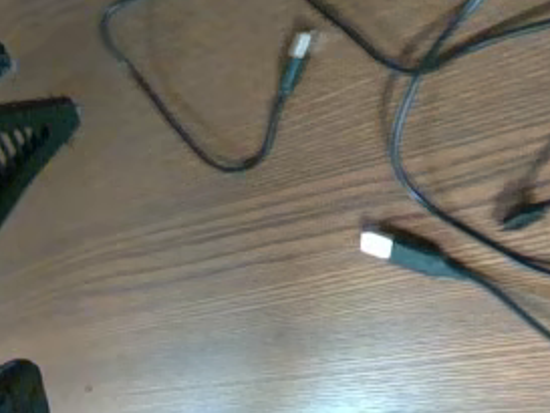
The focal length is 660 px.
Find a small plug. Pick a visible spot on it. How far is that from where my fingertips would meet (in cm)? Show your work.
Where the fingertips would meet: pixel (367, 401), depth ≈ 9.5 cm
Small plug: pixel (399, 246), depth ≈ 30.8 cm
Ahead = object depth - fingertip depth = 30.8 - 9.5 = 21.3 cm
Right of the fingertips ≈ 1.5 cm
Down from the fingertips ≈ 0.5 cm
Total distance = √(ahead² + right² + down²) = √(21.3² + 1.5² + 0.5²) = 21.4 cm
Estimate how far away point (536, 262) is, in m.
0.284
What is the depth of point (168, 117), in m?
0.361
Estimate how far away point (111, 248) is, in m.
0.410
